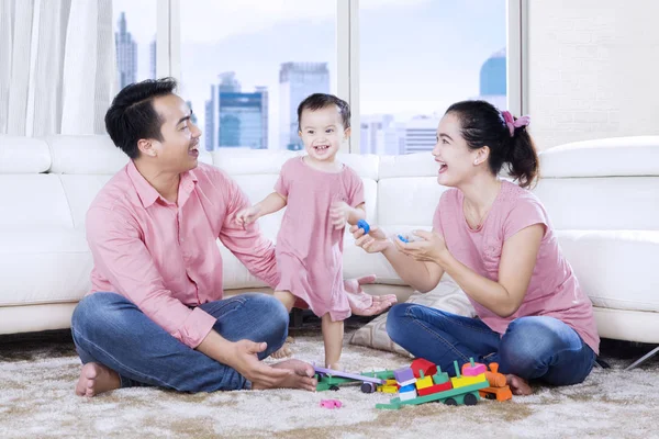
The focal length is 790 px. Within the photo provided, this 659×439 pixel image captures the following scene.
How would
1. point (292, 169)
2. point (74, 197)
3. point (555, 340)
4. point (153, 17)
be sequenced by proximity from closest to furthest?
1. point (555, 340)
2. point (292, 169)
3. point (74, 197)
4. point (153, 17)

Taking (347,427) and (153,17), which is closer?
(347,427)

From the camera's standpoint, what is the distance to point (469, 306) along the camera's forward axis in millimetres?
2443

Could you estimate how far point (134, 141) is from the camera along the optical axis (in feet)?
6.63

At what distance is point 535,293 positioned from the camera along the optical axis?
1913 millimetres

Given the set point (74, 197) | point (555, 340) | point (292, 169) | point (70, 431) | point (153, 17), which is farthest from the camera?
point (153, 17)

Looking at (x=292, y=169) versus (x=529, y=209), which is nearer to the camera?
(x=529, y=209)

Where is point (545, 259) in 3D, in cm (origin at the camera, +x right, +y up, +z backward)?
(52, -10, -188)

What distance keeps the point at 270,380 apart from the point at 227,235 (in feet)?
1.78

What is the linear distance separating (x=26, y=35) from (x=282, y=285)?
2.75m

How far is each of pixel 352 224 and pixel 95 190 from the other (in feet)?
4.35

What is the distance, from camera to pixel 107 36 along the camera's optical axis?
433 centimetres

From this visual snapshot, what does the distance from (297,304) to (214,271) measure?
299mm

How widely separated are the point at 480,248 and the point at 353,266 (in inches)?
37.1

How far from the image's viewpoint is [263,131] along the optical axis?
201 inches

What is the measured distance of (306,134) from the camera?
7.12 ft

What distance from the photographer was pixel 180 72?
464 centimetres

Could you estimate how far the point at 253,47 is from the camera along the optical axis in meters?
4.95

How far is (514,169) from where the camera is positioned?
75.6 inches

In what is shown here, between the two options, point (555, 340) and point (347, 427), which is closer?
point (347, 427)

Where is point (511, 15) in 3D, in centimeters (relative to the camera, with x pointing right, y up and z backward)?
(118, 133, -513)

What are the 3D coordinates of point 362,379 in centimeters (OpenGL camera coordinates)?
(8, -37, -181)

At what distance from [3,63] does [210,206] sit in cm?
260
